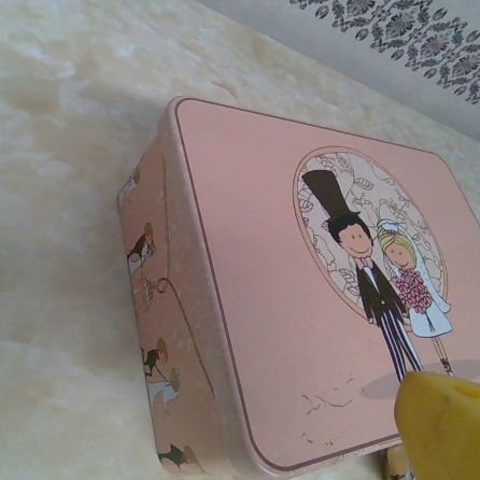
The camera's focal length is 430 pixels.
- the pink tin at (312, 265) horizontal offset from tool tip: Right 0.061 m.
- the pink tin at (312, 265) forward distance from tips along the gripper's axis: 0.109 m.
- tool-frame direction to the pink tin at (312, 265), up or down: Down.
